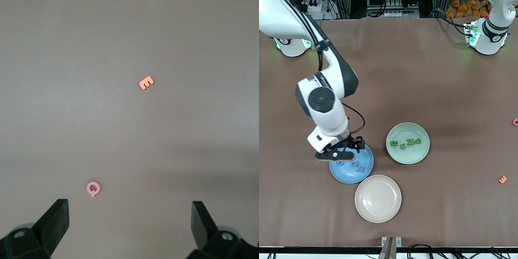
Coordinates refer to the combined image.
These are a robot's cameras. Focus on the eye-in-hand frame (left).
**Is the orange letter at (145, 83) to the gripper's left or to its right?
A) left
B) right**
B) right

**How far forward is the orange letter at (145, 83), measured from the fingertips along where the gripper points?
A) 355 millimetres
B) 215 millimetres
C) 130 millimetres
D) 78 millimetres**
A) 355 millimetres

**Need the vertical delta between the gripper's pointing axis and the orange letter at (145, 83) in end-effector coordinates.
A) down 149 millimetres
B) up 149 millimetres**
B) up 149 millimetres

